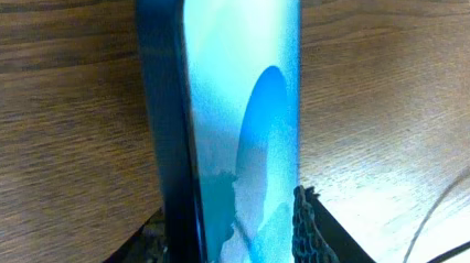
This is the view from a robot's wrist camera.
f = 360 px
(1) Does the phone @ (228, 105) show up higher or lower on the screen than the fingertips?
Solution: higher
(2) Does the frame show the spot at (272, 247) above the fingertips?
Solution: no
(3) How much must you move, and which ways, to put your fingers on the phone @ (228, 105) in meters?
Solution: left 0.00 m, up 0.03 m, forward 0.00 m
